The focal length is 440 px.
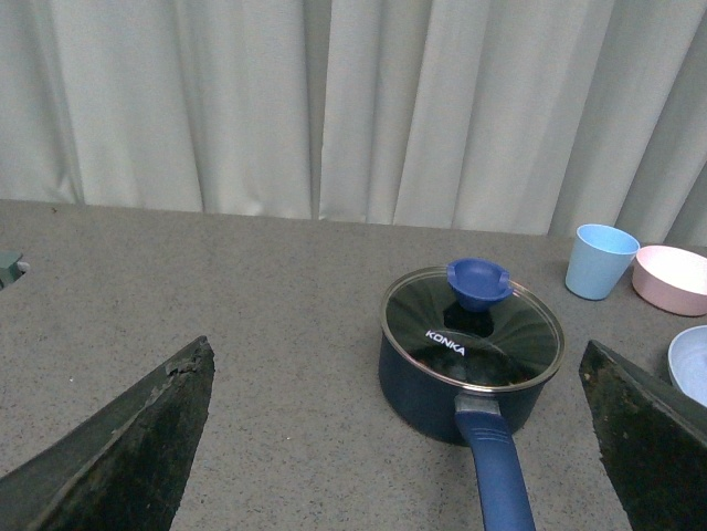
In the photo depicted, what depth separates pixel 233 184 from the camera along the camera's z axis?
720 mm

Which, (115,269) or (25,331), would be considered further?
(115,269)

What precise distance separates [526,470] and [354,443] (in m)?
0.151

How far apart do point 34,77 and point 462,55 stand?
611 mm

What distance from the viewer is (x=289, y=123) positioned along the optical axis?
0.646m

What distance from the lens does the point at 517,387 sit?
342 millimetres

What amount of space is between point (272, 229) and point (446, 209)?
28.5 centimetres

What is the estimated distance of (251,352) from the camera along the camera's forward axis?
1.553 ft

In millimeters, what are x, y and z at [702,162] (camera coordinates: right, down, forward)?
(536, -169, 670)

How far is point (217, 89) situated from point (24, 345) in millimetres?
414

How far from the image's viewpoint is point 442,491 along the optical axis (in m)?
0.358

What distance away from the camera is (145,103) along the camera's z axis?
0.640 meters

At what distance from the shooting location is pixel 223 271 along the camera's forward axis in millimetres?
597

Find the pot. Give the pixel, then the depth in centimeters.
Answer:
(426, 383), 36.2 centimeters

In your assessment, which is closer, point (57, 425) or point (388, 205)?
point (57, 425)

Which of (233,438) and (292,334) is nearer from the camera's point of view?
(233,438)

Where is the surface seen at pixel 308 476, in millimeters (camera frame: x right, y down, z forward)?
(-36, 167, 361)

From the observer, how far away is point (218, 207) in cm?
74.6
